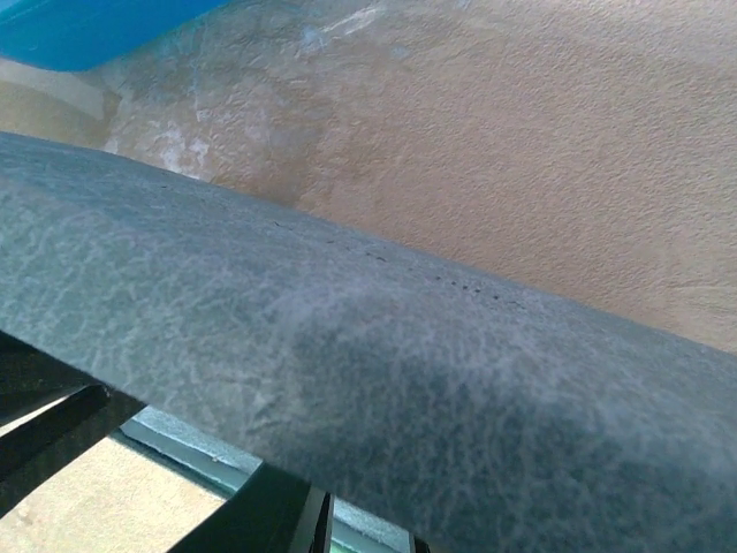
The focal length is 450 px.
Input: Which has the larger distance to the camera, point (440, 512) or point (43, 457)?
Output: Probably point (43, 457).
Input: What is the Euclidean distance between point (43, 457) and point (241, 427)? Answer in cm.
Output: About 6.8 cm apart.
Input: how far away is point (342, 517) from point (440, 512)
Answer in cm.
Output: 9.8 cm
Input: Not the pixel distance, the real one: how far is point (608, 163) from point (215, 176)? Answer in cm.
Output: The distance is about 10.7 cm.
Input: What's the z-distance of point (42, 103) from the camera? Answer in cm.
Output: 15.4 cm, roughly.
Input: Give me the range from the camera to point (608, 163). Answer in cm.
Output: About 10.3 cm from the camera.
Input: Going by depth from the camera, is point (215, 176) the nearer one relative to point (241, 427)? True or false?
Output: false
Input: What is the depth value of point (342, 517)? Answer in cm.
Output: 13.2 cm or so.
